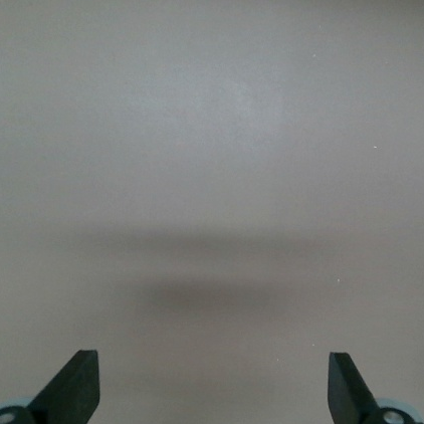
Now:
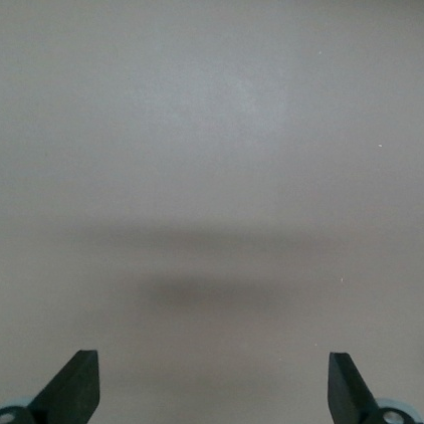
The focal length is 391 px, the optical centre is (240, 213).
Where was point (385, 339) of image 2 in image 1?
[382, 339]
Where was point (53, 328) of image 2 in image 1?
[52, 330]
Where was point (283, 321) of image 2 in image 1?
[281, 321]
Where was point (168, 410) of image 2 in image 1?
[166, 411]
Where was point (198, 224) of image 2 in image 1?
[195, 226]
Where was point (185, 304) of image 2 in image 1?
[183, 306]
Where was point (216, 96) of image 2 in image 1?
[212, 99]
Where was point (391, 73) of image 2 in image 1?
[385, 75]
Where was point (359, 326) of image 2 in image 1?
[356, 326]
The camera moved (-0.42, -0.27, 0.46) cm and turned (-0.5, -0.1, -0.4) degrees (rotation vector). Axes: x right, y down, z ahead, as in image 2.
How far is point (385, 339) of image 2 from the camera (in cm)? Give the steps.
Same point in image 1: (382, 339)
Lens distortion: small
Without the rotation = (382, 339) rotated by (0.5, 0.1, 0.4) degrees = (382, 336)
Parallax in x = 382 − 385 = -3 px, too small to triangulate
Estimated depth ≈ 59.0 cm
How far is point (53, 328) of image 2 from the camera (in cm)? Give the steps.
Same point in image 1: (52, 330)
Lens distortion: small
Without the rotation = (52, 330) rotated by (0.5, 0.1, 0.4) degrees = (53, 325)
Parallax in y = 325 − 328 = -3 px, too small to triangulate
Estimated depth ≈ 55.6 cm
